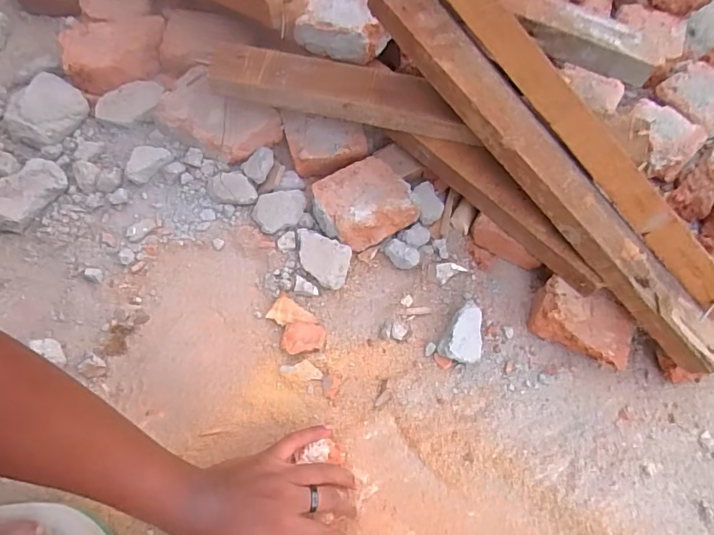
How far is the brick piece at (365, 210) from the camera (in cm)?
63.0
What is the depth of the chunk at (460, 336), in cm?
57.8
